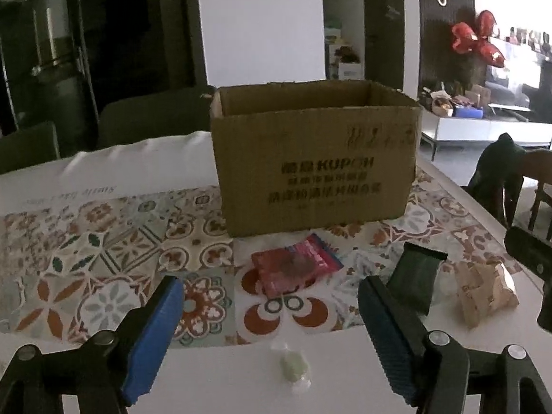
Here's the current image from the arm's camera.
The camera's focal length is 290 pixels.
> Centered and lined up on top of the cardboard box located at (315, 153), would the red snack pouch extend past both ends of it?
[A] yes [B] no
B
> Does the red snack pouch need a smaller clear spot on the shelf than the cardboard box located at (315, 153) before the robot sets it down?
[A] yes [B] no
A
